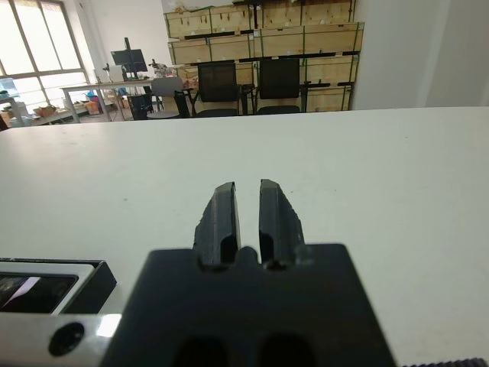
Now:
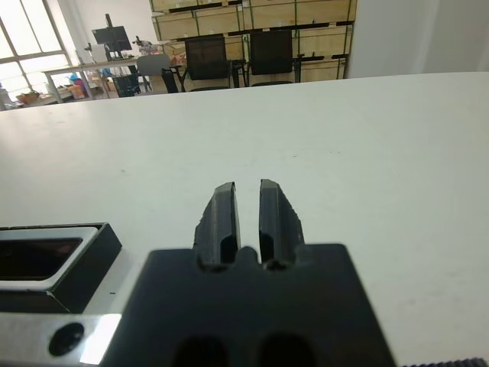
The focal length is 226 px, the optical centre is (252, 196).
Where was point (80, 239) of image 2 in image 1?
[76, 277]
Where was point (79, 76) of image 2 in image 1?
[95, 94]
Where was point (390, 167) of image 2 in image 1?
[389, 208]
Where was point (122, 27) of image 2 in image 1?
[139, 50]
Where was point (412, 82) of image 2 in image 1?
[415, 115]
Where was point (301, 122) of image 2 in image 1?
[303, 154]
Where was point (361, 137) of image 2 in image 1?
[362, 173]
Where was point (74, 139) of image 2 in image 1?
[83, 162]
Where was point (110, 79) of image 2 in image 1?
[125, 97]
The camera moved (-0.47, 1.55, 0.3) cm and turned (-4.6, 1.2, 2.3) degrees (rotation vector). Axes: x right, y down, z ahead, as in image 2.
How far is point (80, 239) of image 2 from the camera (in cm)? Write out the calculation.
Same point in image 1: (76, 277)
Lens distortion: small
Corrected for the turn = (76, 277) rotated by (4.6, -1.2, -2.3) degrees = (76, 265)
Disparity in y = 265 − 239 = 26 px
Pixels from centre = 265 − 196 = 69 px
Depth = (focal length × move down − pixels from centre × move ahead) / disparity = (226 × 1.55 − 69 × 0.3) / 26 = (350.3 − 20.7) / 26 = 329.6 / 26 = 12.7 cm
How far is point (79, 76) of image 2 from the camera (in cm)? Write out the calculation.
Same point in image 1: (95, 94)
Lens distortion: small
Corrected for the turn = (95, 94) rotated by (4.6, -1.2, -2.3) degrees = (77, 76)
Disparity in x = 77 − 79 = -2 px, too small to triangulate
Depth by eye ≈ 357.9 cm
